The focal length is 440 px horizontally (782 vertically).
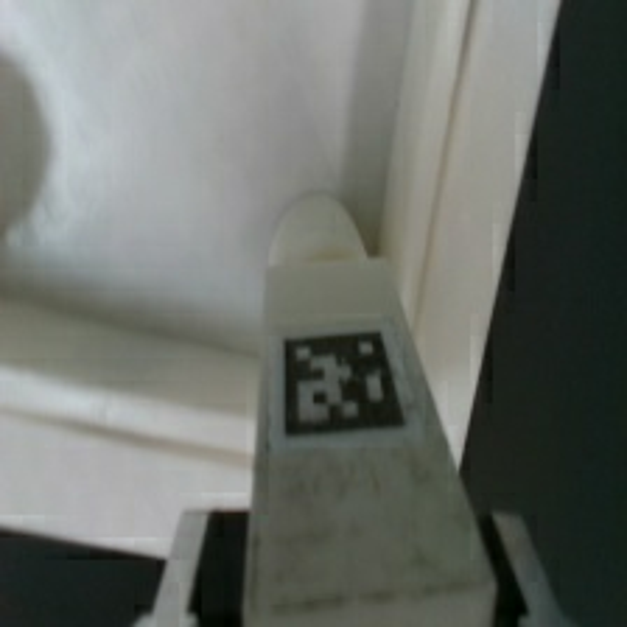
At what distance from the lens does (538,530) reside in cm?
17.8

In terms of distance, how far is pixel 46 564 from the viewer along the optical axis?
0.162 m

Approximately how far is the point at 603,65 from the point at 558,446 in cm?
7.9

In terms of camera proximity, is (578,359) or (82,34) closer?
(82,34)

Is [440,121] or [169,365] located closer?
[440,121]

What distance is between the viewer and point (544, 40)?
0.365 feet

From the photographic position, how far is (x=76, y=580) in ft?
0.542

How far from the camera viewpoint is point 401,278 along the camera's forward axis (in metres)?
0.122

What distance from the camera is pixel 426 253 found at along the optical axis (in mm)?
121

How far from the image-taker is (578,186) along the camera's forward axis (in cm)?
15.1

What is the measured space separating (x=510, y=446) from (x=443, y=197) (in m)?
0.080

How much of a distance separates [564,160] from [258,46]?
10.2 cm

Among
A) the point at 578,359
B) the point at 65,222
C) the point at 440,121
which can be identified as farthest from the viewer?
the point at 578,359

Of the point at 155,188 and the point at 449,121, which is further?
the point at 155,188

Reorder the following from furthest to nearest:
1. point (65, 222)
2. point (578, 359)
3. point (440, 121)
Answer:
point (578, 359), point (65, 222), point (440, 121)

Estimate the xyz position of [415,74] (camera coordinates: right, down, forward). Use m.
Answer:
(0.027, -0.036, 0.122)

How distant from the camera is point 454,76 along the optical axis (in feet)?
0.366

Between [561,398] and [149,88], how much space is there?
156 mm

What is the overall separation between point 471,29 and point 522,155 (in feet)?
0.078

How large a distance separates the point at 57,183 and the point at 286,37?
2.87 inches

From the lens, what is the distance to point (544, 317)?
160 millimetres

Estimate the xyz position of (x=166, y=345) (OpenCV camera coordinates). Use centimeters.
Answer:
(-4.9, 0.7, 14.3)

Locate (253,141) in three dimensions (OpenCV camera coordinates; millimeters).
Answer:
(-20, -29, 135)
